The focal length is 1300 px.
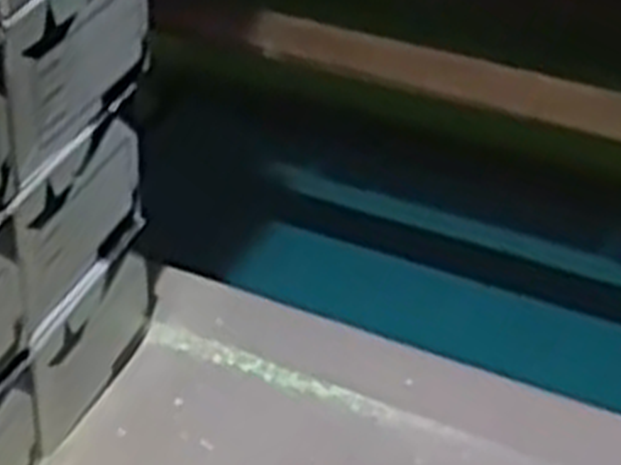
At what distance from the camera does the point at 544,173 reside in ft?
3.941

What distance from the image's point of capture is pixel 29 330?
26.28 inches

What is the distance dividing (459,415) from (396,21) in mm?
485

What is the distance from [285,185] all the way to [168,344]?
46.6 cm

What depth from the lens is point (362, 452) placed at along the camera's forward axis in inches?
29.44

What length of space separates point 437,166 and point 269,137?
0.163 meters

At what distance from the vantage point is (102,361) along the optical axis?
75.6cm

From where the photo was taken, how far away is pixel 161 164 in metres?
1.287

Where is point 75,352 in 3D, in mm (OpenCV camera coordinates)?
(-132, 67, 721)

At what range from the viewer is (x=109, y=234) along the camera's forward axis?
0.730 metres

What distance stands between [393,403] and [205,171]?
0.552m

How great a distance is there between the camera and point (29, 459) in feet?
2.314

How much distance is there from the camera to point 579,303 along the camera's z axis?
3.676 feet

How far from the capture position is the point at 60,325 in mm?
701

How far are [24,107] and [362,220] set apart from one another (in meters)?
0.612

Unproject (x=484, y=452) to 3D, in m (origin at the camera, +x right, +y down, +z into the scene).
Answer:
(0.100, 0.127, 0.753)

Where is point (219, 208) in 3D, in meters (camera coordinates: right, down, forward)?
(-0.091, -0.023, 1.285)
